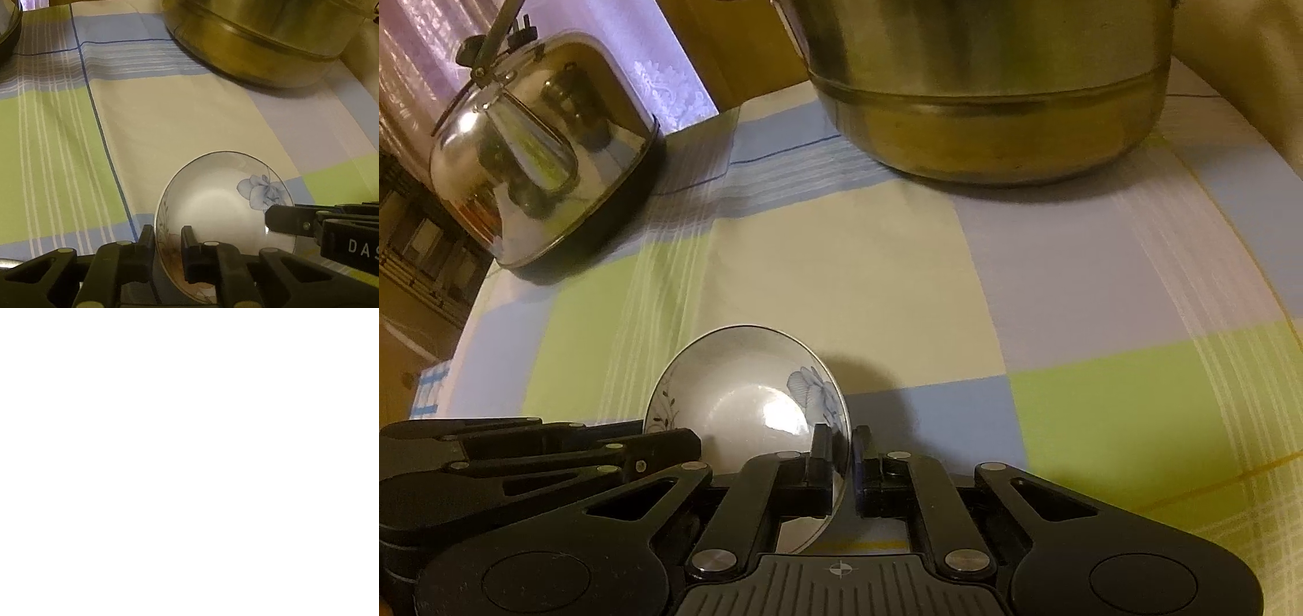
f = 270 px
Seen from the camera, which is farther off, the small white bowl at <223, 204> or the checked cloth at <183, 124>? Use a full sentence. Measured from the camera, the farther of the small white bowl at <223, 204> and the checked cloth at <183, 124> is the checked cloth.
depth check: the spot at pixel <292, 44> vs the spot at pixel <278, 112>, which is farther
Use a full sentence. Comparing the spot at pixel <278, 112> and the spot at pixel <292, 44>, the more distant object is the spot at pixel <278, 112>.
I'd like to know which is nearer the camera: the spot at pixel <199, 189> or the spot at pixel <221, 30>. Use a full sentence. Between the spot at pixel <199, 189> and the spot at pixel <221, 30>, the one more in the foreground is the spot at pixel <199, 189>.
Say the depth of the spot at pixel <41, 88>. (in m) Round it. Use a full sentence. The camera sees the spot at pixel <41, 88> at a depth of 0.23m.
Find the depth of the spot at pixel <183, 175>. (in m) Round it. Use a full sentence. The camera sees the spot at pixel <183, 175> at a depth of 0.18m.
